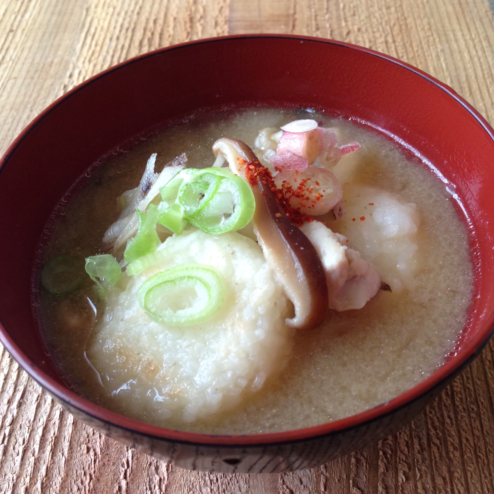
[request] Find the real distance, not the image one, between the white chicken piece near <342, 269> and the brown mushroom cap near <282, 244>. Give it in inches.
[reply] 0.6 in.
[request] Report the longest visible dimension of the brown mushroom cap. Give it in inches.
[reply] 1.8 in.
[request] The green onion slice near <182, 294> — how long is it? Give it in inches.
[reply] 0.8 in.
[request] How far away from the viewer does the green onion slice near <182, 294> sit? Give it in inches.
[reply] 6.5 in.
